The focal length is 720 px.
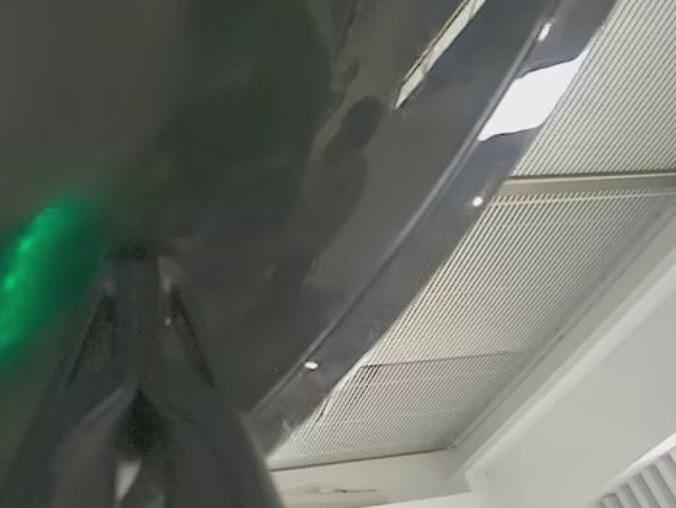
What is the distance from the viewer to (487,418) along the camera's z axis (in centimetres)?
282.5

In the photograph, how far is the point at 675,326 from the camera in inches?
89.45

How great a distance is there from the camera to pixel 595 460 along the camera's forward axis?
251.2cm

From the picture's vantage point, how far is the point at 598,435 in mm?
2494

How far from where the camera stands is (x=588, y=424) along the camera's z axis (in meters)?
2.520

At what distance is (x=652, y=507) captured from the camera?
239.8cm

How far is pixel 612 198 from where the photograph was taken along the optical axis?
212.2 centimetres

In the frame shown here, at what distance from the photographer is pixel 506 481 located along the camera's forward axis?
9.164ft
